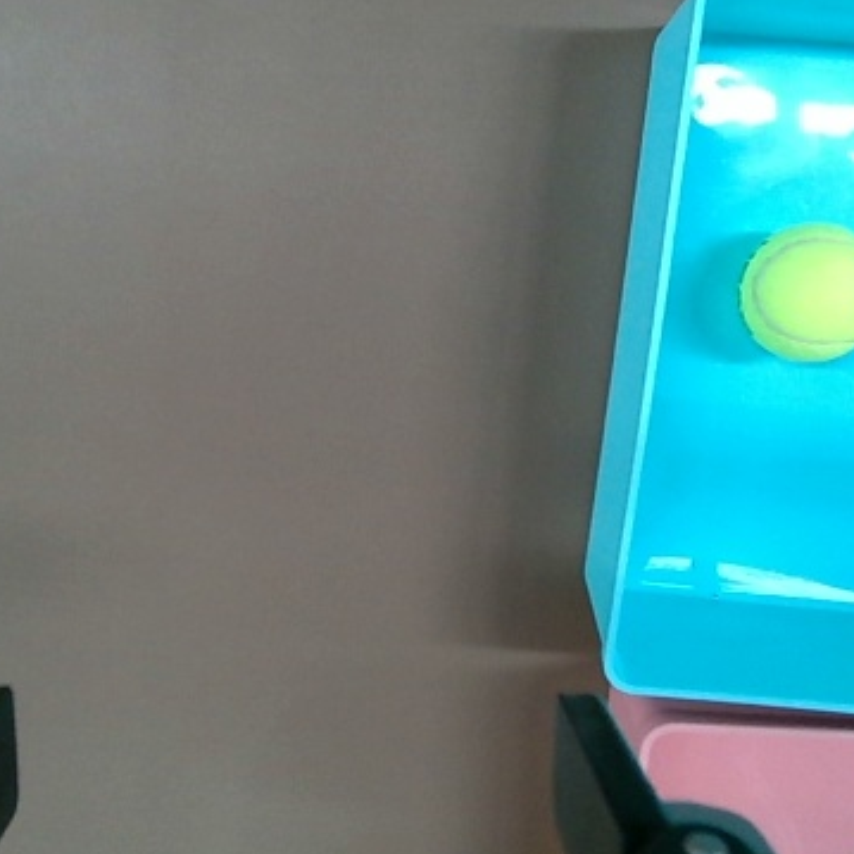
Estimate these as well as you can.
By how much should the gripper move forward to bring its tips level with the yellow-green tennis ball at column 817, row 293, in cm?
25.9 cm

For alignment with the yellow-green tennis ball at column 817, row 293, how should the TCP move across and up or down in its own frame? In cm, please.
right: 22.4 cm, then up: 6.9 cm

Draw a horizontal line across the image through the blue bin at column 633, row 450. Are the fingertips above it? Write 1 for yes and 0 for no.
0

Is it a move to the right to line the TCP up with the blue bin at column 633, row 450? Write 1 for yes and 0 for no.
1

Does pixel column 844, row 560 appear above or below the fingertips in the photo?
above

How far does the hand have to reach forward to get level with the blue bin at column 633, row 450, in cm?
23.2 cm

